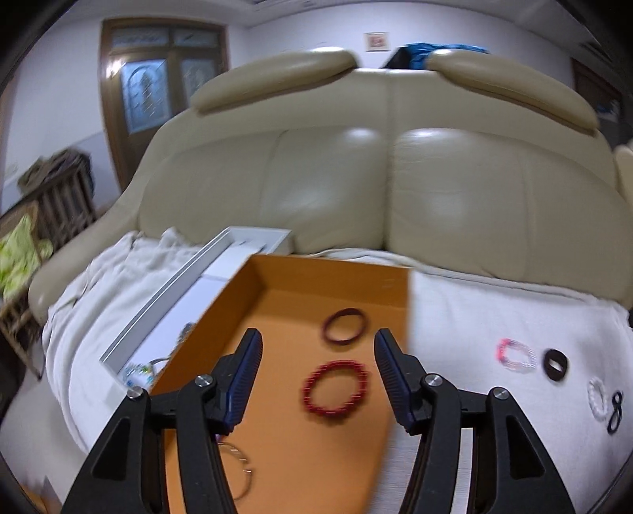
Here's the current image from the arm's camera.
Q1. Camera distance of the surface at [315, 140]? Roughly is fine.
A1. 45 cm

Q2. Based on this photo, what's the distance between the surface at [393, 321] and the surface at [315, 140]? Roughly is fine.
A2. 39 cm

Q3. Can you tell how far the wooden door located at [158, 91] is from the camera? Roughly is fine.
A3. 190 cm

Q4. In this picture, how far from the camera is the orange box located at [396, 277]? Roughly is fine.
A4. 25 cm

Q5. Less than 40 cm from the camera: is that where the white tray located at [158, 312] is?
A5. Yes

